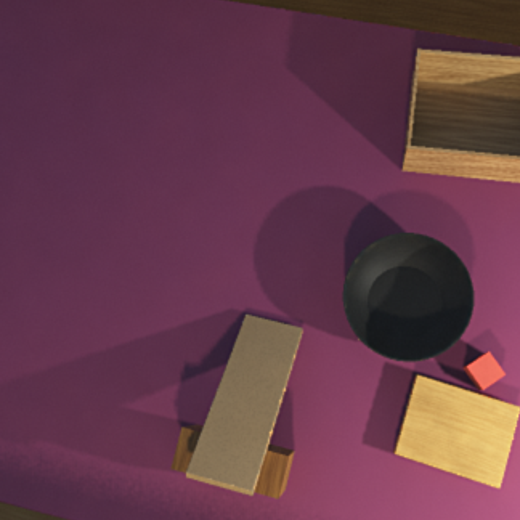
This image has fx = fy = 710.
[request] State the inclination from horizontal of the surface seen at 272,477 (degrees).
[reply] Approximately 1 deg
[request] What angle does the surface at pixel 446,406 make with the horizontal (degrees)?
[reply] Approximately 0 deg
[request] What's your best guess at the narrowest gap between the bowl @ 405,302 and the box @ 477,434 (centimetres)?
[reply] Approximately 1.9 centimeters
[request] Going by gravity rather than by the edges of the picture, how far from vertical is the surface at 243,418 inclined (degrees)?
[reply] Approximately 59 deg
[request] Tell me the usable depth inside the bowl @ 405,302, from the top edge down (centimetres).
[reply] Approximately 5.6 centimeters
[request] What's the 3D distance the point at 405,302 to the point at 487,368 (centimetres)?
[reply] Approximately 12.3 centimeters
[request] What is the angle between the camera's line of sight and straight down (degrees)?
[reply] Approximately 13 deg
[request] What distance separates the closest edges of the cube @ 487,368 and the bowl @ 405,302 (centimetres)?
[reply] Approximately 3.1 centimeters
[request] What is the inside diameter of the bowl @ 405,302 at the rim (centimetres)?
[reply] Approximately 14.6 centimeters
